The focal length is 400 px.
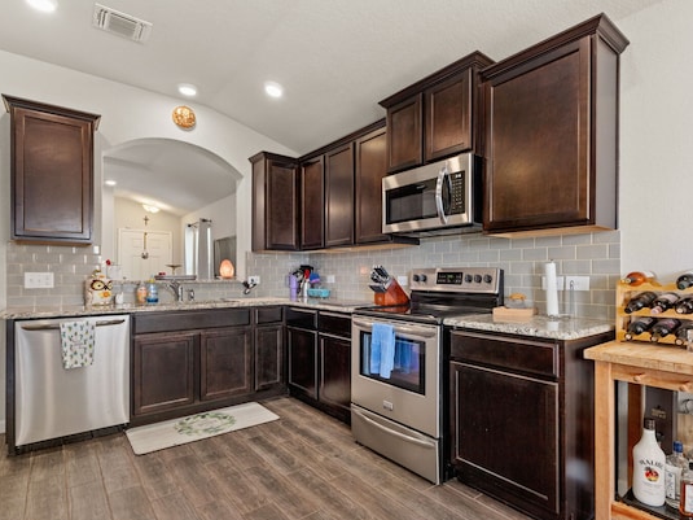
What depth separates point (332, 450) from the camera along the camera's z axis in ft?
8.73

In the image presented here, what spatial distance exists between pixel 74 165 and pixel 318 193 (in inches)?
78.6

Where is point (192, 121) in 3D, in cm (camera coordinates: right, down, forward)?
(-151, -136, 396)

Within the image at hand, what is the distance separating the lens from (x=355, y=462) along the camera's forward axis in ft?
8.19

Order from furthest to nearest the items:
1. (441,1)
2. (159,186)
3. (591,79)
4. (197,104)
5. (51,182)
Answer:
(159,186) → (197,104) → (51,182) → (441,1) → (591,79)

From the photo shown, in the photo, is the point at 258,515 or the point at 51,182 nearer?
the point at 258,515

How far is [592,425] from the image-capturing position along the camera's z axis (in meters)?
1.85

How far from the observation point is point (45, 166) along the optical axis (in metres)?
3.00

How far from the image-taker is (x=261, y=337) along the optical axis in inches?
145

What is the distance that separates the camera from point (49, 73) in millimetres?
3311

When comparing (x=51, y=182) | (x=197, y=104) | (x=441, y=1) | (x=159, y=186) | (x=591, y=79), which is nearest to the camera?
(x=591, y=79)

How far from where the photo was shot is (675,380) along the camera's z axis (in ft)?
4.93

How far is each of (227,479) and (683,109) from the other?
3.11m

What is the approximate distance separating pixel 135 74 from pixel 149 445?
9.74 ft

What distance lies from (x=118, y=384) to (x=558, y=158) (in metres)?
3.30

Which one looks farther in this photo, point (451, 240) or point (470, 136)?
point (451, 240)

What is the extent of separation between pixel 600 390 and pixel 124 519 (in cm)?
230

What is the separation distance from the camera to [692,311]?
5.52 ft

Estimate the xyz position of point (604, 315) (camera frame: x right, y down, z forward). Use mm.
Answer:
(1429, 308, 2151)

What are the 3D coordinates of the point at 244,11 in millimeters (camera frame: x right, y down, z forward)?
(-670, -1637, 2627)

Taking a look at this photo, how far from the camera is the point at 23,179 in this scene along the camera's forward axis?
2927 millimetres

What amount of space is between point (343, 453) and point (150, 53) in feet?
10.9

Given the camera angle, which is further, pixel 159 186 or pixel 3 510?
pixel 159 186
